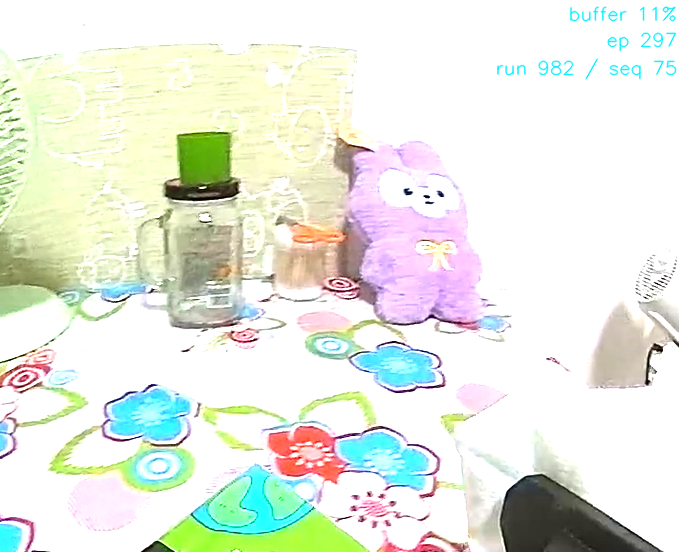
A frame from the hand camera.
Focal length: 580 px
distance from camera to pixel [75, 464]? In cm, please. 33.3
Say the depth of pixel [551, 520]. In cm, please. 9.5
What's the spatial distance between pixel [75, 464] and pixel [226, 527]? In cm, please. 28.7
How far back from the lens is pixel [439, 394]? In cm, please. 46.2
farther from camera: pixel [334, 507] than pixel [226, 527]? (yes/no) Yes
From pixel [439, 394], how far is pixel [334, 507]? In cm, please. 16.8
